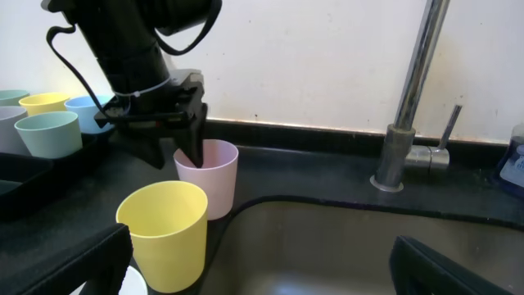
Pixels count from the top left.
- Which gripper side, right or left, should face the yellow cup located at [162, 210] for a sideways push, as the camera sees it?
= left
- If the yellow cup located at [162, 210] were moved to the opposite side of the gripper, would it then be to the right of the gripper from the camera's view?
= yes
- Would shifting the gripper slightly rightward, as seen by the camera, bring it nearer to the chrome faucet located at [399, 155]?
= yes
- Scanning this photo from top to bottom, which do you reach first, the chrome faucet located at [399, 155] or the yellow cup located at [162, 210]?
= the chrome faucet
